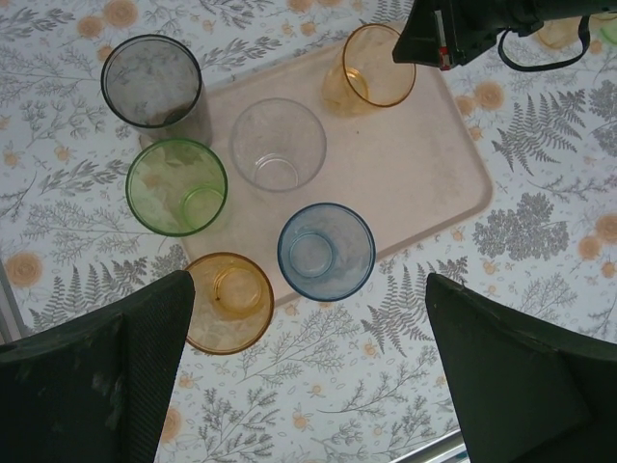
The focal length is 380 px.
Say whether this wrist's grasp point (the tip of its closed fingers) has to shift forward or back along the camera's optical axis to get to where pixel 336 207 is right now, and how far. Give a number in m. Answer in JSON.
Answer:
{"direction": "forward", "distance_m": 0.176}

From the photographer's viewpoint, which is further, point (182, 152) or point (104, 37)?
point (104, 37)

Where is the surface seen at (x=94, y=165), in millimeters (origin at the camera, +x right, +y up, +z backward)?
(-250, 80, -446)

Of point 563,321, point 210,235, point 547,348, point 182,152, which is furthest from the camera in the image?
point 563,321

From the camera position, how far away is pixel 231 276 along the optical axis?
44.2 centimetres

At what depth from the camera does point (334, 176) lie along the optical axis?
0.467 m

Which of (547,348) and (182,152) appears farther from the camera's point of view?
(182,152)

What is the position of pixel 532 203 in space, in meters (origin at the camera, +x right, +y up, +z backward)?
(0.297, 0.038, -0.489)

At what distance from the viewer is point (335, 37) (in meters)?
0.486

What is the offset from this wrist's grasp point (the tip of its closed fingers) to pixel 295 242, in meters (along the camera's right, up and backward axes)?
(-0.012, 0.006, -0.303)

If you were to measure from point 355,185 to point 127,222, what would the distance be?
0.907 ft

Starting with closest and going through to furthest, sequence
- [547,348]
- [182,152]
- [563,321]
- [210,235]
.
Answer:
[547,348] → [182,152] → [210,235] → [563,321]

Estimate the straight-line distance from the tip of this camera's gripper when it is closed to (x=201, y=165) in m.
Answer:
0.257

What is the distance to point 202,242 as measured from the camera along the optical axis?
446 mm

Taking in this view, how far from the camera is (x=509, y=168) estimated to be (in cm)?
49.1

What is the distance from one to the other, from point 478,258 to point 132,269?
16.68 inches

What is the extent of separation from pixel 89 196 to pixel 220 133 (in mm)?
171

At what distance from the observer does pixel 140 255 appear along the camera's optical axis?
0.442 meters

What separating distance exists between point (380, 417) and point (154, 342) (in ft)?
1.343

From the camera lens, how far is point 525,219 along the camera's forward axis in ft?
1.595

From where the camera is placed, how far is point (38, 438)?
2.67 inches

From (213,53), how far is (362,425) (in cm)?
49.1

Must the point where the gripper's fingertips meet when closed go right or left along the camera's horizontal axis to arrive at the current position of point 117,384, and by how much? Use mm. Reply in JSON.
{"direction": "left", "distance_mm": 47}

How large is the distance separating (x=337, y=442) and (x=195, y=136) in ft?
1.245

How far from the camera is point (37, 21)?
1.495 feet

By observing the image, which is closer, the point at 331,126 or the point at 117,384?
the point at 117,384

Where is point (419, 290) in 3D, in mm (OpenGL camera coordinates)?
(142, -72, -467)
